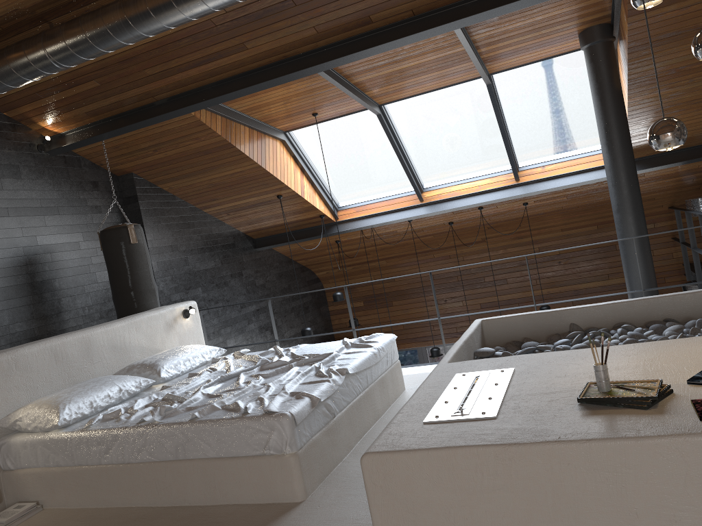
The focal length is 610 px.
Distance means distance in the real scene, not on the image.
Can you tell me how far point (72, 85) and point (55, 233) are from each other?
155cm

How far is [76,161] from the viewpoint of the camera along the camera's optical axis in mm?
6562

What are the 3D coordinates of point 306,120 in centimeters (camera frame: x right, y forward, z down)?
(-54, 742, -172)

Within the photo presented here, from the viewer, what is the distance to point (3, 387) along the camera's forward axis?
368 cm

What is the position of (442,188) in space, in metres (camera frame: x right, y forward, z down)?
(1.26, 8.35, -1.00)

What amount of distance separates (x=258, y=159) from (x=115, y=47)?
268 centimetres

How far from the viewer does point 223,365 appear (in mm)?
4533

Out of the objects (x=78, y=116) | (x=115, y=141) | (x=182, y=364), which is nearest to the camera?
(x=182, y=364)

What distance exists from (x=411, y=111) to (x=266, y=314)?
385 centimetres

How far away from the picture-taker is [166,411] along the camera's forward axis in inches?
131

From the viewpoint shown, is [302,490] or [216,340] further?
[216,340]

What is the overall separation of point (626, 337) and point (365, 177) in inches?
203

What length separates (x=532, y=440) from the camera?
6.85 ft

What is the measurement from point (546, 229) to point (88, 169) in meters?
6.68

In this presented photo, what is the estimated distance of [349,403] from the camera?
3543mm

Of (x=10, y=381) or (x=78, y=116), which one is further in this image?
(x=78, y=116)

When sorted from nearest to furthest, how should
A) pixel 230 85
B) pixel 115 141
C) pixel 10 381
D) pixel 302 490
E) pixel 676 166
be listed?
pixel 302 490 < pixel 10 381 < pixel 230 85 < pixel 115 141 < pixel 676 166

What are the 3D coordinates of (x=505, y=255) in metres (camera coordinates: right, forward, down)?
(2.59, 10.19, -0.10)

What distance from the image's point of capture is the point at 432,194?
839 centimetres

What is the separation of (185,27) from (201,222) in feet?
12.2

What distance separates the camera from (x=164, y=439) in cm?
313

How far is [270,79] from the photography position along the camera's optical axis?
5219mm

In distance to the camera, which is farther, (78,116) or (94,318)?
(94,318)
